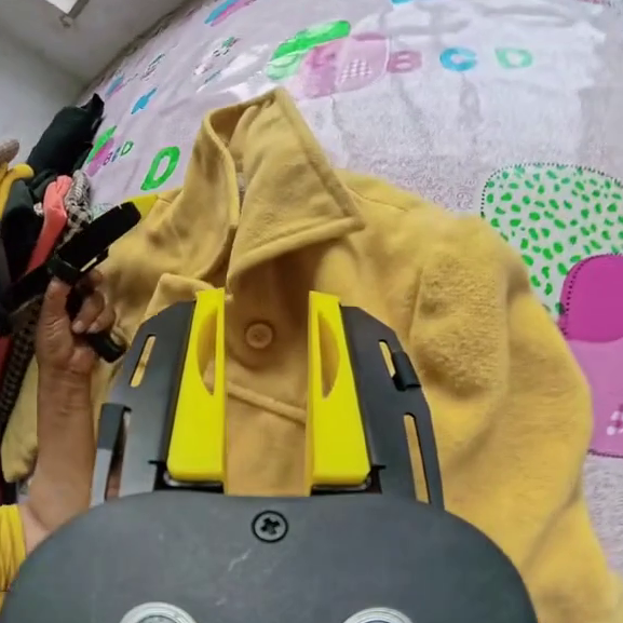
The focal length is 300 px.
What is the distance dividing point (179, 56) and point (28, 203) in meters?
0.61

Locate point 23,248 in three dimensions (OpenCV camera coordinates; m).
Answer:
(-0.475, -0.098, 0.344)

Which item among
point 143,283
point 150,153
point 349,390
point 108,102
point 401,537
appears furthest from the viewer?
point 108,102

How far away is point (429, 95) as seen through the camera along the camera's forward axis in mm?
242

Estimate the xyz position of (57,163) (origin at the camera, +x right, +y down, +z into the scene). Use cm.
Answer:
(-79.4, -46.8, 66.0)

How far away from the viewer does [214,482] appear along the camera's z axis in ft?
0.19

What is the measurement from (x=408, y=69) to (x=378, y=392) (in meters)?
0.35

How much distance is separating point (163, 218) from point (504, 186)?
33.5 centimetres

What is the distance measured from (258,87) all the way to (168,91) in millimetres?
350

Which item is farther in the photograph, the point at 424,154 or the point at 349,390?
the point at 424,154

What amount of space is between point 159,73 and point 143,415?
97.5 centimetres

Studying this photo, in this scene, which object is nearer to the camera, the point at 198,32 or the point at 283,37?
the point at 283,37

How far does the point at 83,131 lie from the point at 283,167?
1.01 metres

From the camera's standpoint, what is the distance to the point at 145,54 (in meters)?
0.84

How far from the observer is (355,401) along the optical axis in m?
0.08

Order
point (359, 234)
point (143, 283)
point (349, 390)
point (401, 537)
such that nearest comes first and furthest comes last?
point (401, 537)
point (349, 390)
point (359, 234)
point (143, 283)

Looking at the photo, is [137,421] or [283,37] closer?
[137,421]

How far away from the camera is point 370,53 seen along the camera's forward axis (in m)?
0.29

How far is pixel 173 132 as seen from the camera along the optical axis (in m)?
0.45

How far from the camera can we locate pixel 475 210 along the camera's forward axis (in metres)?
0.21

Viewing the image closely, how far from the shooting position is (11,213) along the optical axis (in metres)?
0.29

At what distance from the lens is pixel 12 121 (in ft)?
3.38

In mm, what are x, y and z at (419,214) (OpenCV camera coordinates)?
(68, -58, 175)
